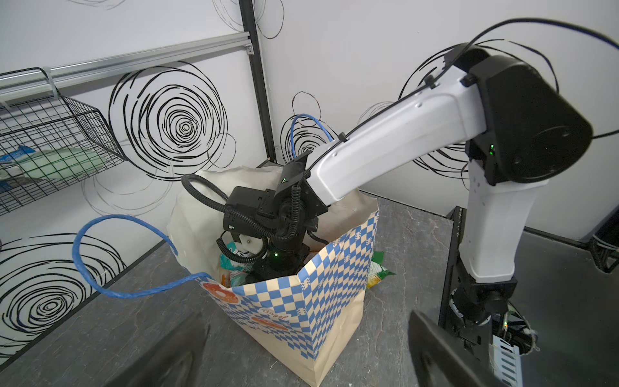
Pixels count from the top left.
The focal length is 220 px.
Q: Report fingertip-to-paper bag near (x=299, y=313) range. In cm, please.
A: About 17.2 centimeters
